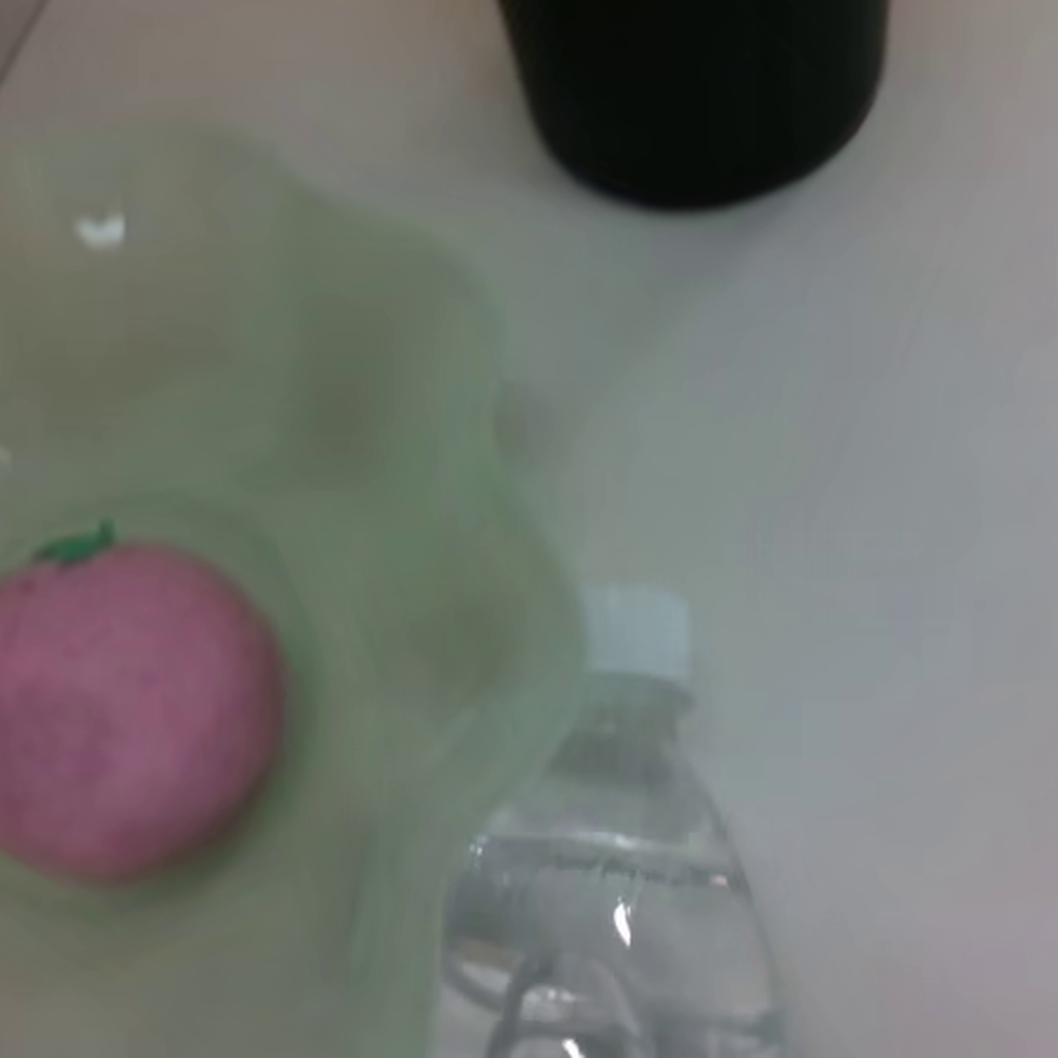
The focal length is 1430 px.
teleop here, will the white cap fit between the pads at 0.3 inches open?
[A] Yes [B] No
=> [B]
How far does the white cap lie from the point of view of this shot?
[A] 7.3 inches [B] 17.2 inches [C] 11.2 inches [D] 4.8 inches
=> [C]
